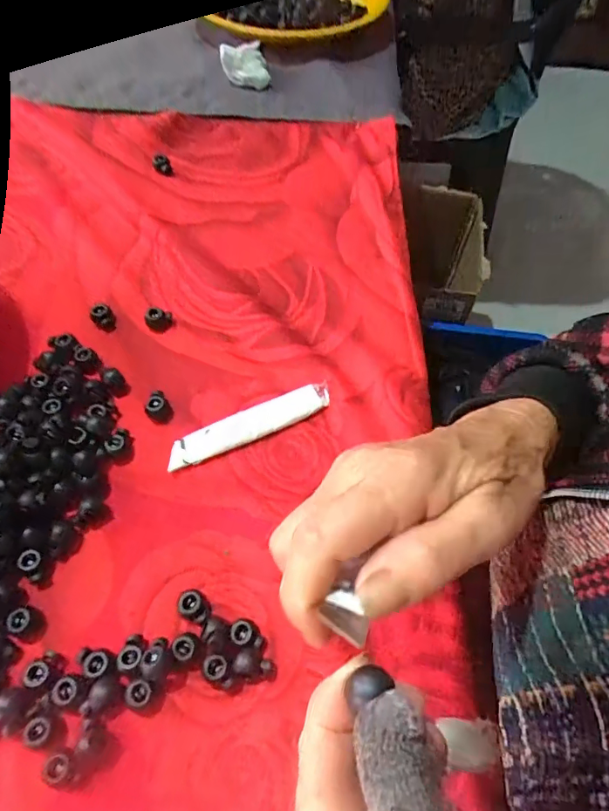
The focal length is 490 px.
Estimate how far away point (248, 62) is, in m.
0.50
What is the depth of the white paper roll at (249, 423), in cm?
31.8
